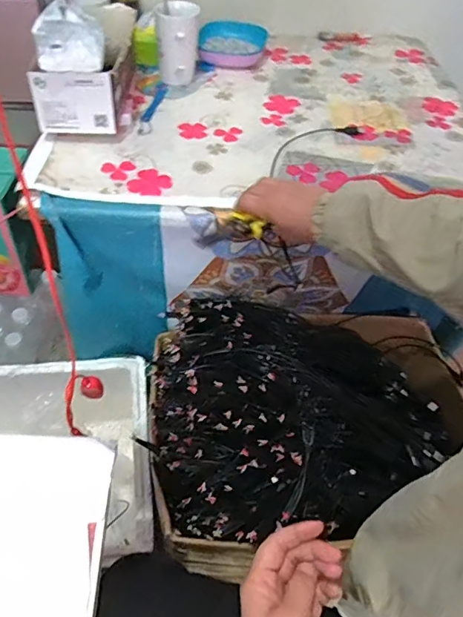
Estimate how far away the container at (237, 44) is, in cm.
96.4
